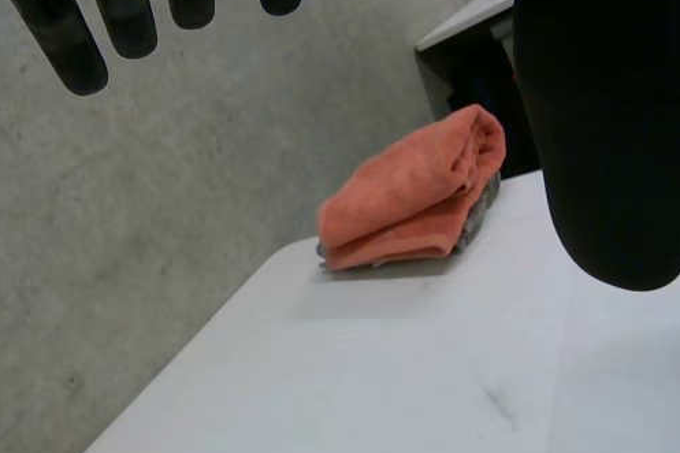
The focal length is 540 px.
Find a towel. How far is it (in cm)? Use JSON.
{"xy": [404, 203], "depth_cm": 59.9}
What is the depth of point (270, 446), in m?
0.467
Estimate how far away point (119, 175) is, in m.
0.789
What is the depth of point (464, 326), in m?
0.481
